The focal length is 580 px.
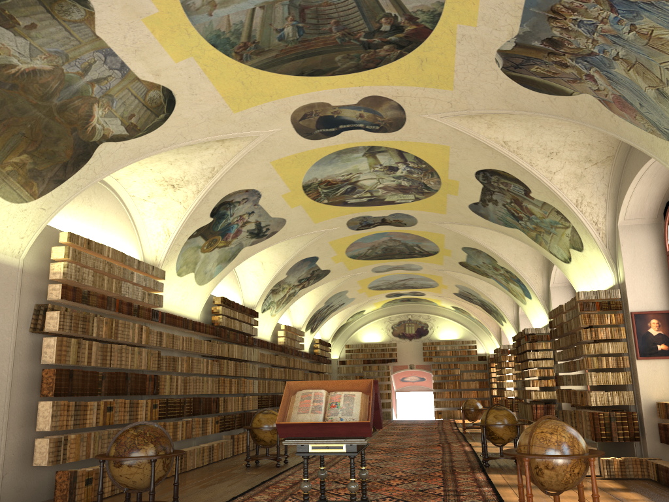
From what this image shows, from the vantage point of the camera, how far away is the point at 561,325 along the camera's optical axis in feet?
47.6

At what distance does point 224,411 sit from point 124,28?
12325mm

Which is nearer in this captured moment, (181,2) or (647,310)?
(181,2)

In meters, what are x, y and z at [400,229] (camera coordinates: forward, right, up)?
(20.85, 2.36, 1.20)

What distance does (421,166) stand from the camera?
14.7m

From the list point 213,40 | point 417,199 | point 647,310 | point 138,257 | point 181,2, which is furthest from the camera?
point 417,199

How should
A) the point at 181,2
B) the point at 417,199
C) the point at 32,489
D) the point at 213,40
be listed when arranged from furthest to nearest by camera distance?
the point at 417,199 → the point at 32,489 → the point at 213,40 → the point at 181,2

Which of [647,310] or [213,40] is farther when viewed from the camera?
[647,310]

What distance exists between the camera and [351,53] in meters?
9.98

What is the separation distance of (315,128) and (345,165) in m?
2.35

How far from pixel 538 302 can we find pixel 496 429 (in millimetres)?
8295

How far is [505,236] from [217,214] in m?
9.84

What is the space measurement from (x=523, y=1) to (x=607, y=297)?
7.10m

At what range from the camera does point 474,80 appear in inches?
400

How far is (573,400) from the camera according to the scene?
13.7 m

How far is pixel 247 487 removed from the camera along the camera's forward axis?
453 inches

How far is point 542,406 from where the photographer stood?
19514 millimetres

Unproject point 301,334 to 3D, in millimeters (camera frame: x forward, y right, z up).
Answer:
(28761, -1638, -3593)

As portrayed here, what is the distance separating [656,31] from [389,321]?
32.5 m

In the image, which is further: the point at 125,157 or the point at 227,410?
the point at 227,410

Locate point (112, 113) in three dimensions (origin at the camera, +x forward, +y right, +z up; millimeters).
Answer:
(9825, -3762, 2529)

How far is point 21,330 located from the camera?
10.1 meters

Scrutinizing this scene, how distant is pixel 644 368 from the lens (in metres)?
12.0
